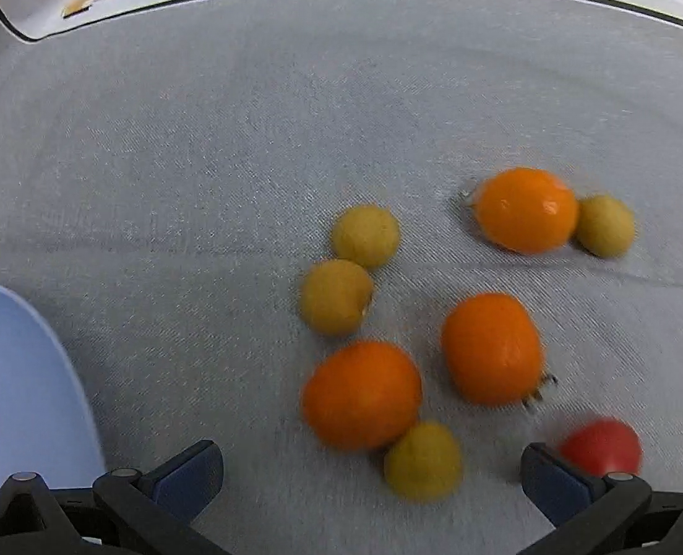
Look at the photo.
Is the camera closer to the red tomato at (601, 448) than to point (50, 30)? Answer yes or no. yes
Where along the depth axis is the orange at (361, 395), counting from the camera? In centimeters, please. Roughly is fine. roughly 13 centimeters
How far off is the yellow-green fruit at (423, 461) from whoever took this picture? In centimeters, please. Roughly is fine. roughly 13 centimeters
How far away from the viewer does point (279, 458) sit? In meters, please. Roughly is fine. roughly 0.15 meters
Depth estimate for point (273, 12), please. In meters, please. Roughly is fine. roughly 0.25 meters
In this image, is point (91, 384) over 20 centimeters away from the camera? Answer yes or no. no
